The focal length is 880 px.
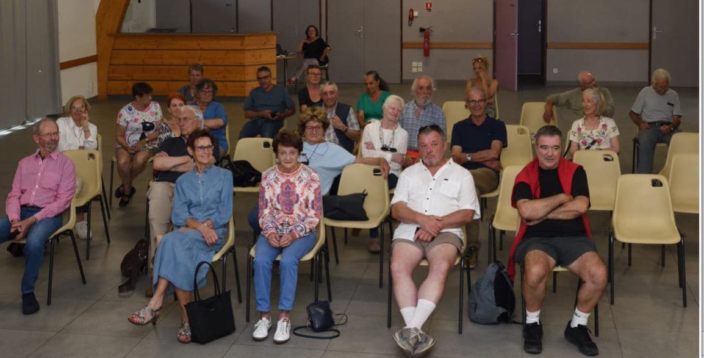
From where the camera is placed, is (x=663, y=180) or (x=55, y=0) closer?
(x=663, y=180)

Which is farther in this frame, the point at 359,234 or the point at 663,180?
the point at 359,234

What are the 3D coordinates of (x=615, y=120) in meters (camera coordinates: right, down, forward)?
(3.67, -0.82, 12.31)

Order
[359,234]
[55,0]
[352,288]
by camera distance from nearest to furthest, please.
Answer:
[352,288] → [359,234] → [55,0]

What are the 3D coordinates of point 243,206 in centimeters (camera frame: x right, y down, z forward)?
(-98, 25, 795)

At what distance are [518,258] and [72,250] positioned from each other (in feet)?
11.3

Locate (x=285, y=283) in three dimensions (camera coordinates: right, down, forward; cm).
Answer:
(-38, 59, 500)

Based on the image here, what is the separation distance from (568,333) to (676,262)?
172 centimetres

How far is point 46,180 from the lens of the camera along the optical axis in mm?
5730

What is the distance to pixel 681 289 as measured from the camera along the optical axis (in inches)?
220

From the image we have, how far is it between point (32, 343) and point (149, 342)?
0.65m

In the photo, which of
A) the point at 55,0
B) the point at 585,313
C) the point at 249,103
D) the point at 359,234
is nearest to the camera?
the point at 585,313

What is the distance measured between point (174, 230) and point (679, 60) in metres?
13.5

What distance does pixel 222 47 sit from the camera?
14.8 meters

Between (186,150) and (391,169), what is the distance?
151cm

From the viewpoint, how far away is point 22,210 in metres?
5.74

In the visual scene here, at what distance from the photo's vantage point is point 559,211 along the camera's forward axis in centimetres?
497

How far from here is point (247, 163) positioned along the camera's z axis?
22.1ft

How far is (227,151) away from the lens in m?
7.86

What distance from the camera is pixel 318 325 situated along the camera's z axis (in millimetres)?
4938

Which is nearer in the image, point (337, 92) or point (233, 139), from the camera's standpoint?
point (337, 92)

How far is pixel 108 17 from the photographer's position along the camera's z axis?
49.6ft

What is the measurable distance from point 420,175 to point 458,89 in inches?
448
